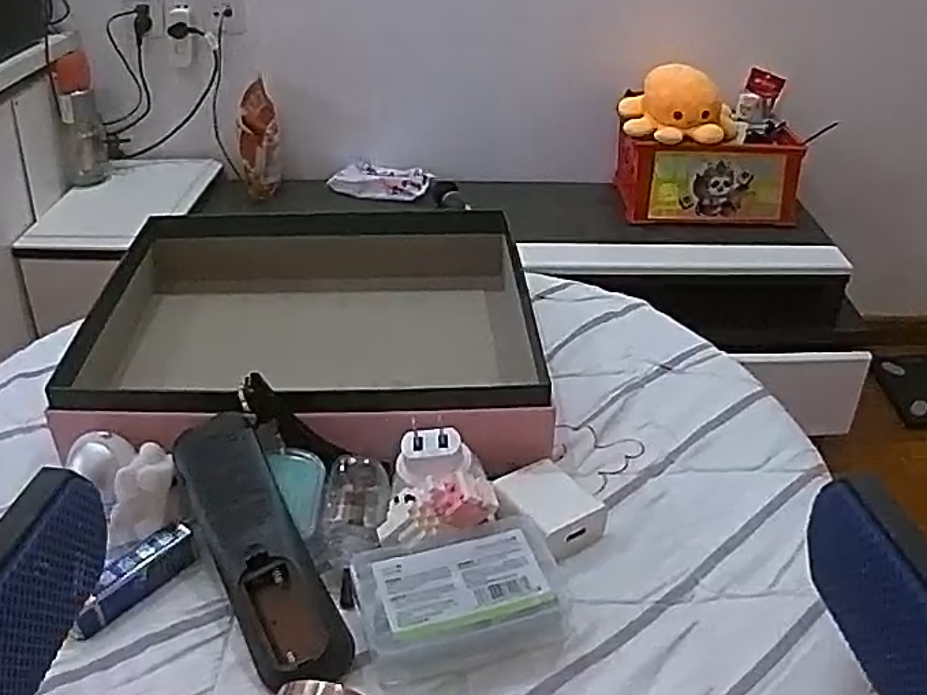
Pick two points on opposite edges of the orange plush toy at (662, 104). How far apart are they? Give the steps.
Physical span ≈ 19.4 cm
Endpoints: (619, 104), (724, 104)
Span in pixels = 724 - 619 = 105 px
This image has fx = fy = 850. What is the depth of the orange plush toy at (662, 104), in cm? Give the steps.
Distance = focal length × physical span / span in pixels = 850 × 19.4 / 105 = 157.0 cm
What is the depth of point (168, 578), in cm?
38.1
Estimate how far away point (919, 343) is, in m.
1.839
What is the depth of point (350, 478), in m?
0.415
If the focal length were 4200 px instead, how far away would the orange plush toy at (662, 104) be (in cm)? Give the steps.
Distance = focal length × physical span / span in pixels = 4200 × 19.4 / 105 = 776.0 cm
